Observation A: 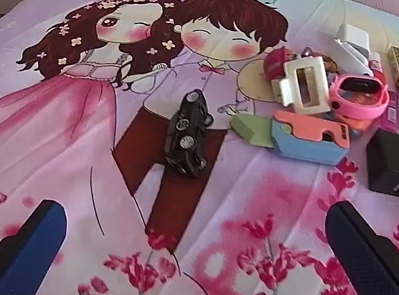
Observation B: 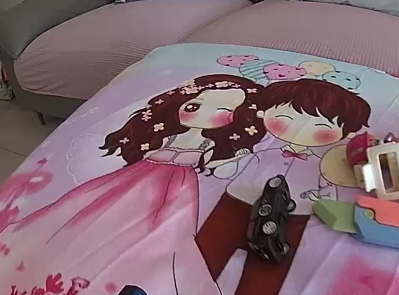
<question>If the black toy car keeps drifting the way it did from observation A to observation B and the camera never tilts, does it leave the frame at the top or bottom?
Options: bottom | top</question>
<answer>bottom</answer>
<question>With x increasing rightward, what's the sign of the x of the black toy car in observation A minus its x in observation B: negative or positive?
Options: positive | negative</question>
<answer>negative</answer>
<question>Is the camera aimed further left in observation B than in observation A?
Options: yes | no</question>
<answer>yes</answer>
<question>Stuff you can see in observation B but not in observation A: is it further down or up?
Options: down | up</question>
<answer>up</answer>
